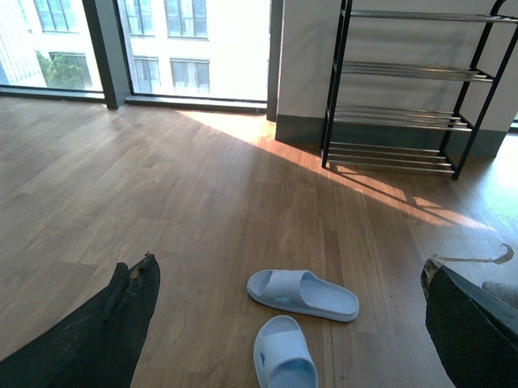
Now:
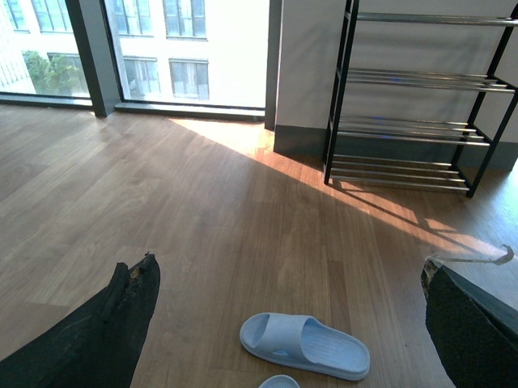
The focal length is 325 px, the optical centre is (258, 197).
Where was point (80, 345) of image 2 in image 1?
on the gripper
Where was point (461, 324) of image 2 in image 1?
on the gripper
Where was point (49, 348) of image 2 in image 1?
on the gripper
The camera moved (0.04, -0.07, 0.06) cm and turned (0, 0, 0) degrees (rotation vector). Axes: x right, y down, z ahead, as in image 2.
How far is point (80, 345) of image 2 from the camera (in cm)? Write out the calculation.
In image 1: it moves with the camera, so can't triangulate
Estimated depth ≈ 6.3 cm
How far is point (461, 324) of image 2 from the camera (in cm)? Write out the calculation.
In image 1: it moves with the camera, so can't triangulate
Estimated depth ≈ 8.1 cm
